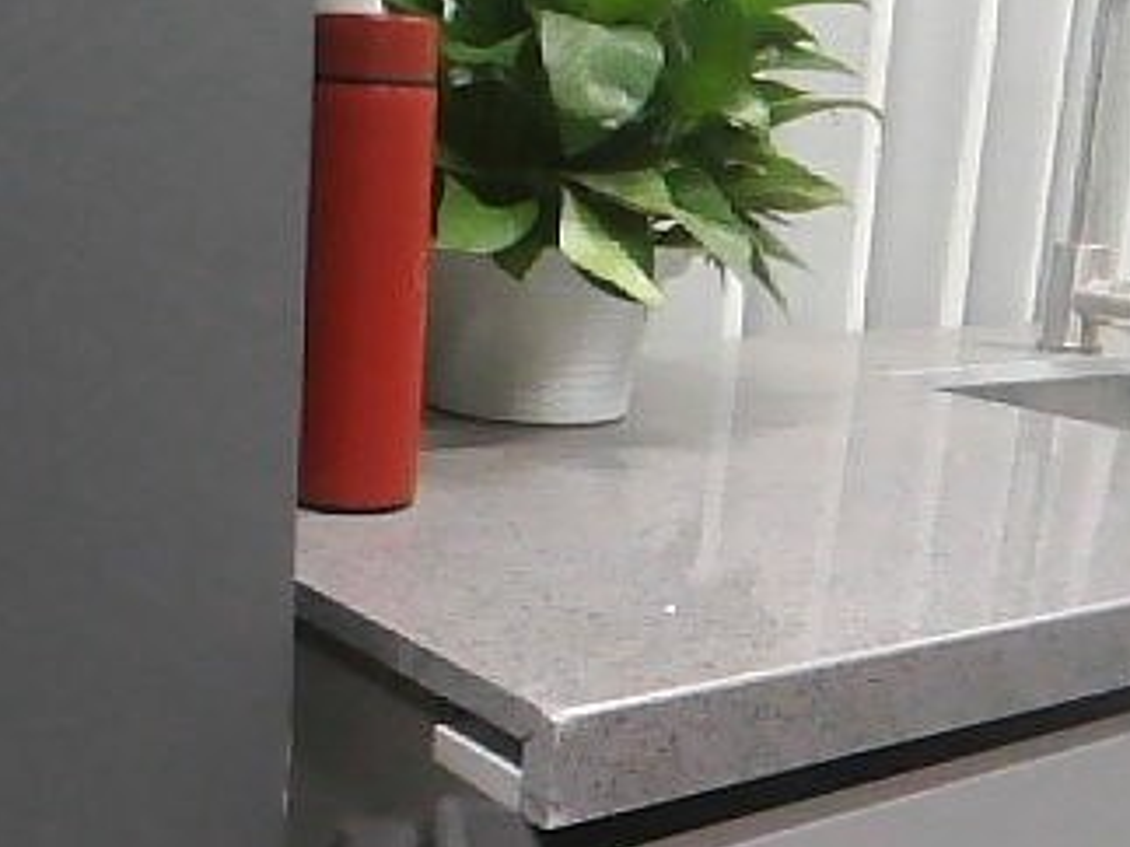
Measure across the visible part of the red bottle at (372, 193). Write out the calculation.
Actual size ≈ 23.9 cm
Edge pixels: (359, 513), (380, 13)
Size in the image = √((380 − 359)² + (513 − 13)²) = 500 px
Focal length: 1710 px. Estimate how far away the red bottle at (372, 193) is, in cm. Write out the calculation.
Distance from the camera = focal length × actual size / size in the image = 1710 × 23.9 / 500 = 81.7 cm
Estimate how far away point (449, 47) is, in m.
1.018
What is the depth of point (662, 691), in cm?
61.6
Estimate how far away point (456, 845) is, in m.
0.107
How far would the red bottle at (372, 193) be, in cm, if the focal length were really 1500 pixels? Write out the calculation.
Distance from the camera = focal length × actual size / size in the image = 1500 × 23.9 / 500 = 71.7 cm
